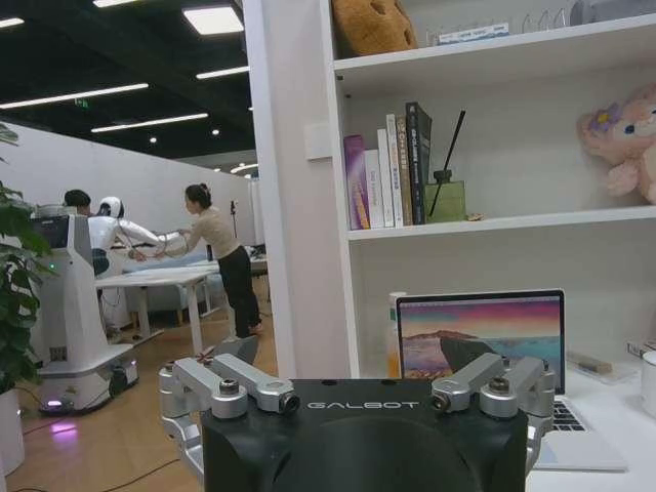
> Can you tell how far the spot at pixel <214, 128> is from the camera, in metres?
Approximately 6.344 m.
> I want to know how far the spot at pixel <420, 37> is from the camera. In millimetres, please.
About 1017 mm.
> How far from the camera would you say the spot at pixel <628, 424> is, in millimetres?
It's 655 mm away.
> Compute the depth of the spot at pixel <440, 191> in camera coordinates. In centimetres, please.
Around 91.4 cm.
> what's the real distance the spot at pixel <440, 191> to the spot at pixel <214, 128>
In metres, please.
I'd say 6.072 m.
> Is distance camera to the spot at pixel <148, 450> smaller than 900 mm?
no
